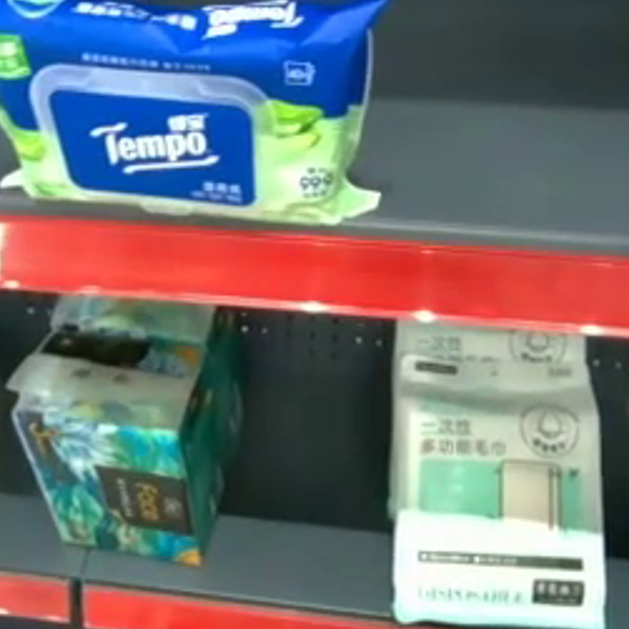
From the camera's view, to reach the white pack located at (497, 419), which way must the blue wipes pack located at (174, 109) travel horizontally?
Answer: right
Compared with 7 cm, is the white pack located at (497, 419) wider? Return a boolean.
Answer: true
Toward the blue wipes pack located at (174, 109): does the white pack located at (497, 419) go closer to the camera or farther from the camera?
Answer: closer
